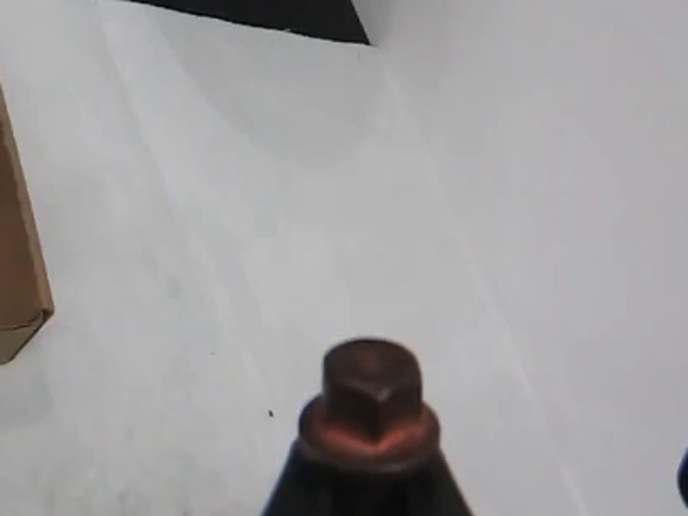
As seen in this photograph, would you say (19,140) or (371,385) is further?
(19,140)

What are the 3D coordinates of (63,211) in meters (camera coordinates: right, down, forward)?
(-0.143, -0.024, 0.430)

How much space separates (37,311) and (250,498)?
15.1cm

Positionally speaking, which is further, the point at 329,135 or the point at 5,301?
the point at 329,135

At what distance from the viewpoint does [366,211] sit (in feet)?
2.044

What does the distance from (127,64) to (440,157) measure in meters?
0.275

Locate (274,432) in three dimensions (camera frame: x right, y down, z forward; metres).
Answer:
(-0.038, 0.096, 0.457)

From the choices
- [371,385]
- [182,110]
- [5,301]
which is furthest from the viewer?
[182,110]

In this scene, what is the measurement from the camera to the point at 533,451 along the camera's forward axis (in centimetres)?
61.6

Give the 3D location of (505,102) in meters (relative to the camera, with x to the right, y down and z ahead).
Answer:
(0.125, -0.121, 0.644)

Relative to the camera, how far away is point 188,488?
1.325 feet

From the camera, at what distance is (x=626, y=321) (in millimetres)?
582

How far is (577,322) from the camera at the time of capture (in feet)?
1.996

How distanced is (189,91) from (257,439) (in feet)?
0.771

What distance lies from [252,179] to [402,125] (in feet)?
0.719

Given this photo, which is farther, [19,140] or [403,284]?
[403,284]

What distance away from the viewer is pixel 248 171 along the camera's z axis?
21.65 inches

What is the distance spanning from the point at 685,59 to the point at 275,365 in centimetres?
33.1

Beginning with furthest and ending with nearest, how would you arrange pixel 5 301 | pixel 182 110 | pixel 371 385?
pixel 182 110, pixel 5 301, pixel 371 385

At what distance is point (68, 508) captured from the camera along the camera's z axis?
1.181 ft

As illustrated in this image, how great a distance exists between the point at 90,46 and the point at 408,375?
46.0 centimetres

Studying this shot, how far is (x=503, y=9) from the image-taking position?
0.640 metres

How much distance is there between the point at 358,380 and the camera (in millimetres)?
94
